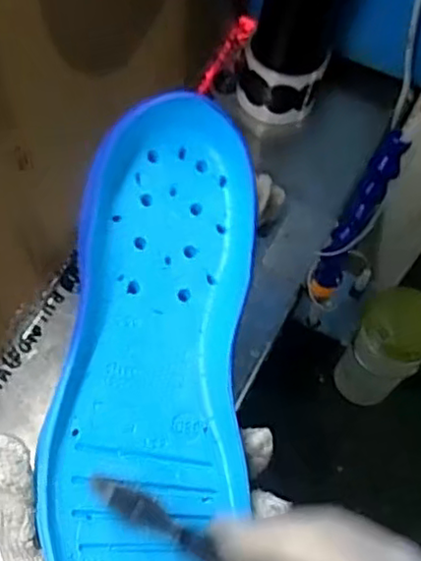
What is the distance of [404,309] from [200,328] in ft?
1.24

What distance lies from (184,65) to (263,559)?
556mm

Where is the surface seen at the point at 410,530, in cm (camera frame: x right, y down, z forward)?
(35.9, 44.7, 113.4)

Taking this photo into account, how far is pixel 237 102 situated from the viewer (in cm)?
74.1

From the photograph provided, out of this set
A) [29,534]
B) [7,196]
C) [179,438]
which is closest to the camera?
[29,534]

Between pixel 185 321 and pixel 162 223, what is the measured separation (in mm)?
49

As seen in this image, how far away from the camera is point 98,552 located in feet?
0.88

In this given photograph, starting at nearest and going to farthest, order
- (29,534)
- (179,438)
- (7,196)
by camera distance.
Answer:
(29,534) → (179,438) → (7,196)

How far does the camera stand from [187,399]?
302mm

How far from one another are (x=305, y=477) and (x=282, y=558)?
3.348 ft

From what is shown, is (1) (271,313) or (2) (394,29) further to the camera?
(2) (394,29)

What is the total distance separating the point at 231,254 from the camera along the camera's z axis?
0.32m

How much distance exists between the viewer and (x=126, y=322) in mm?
303

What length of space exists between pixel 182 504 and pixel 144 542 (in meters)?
0.03

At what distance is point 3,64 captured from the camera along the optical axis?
424 millimetres

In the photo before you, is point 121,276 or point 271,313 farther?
point 271,313

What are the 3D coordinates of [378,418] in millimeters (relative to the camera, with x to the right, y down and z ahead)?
(296, 248, 1160)

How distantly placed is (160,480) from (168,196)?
13.6 cm

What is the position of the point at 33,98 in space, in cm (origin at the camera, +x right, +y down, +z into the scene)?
(-12.0, -11.8, 46.4)

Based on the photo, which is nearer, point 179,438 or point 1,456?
point 1,456

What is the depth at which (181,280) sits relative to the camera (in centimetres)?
31.8

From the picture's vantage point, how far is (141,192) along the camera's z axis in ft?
1.06

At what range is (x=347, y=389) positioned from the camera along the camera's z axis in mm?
742
